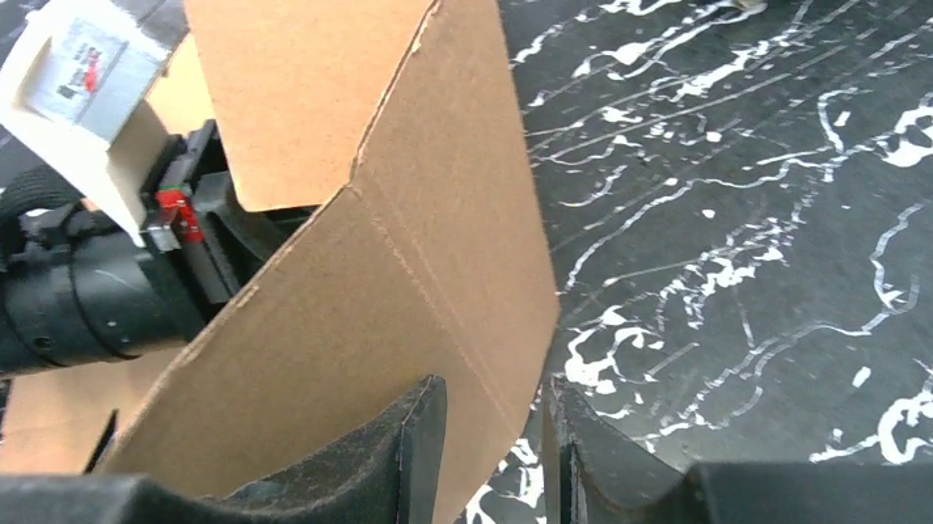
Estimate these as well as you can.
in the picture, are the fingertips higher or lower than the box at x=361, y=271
lower
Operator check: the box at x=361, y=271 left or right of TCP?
left
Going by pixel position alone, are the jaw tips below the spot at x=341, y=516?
no
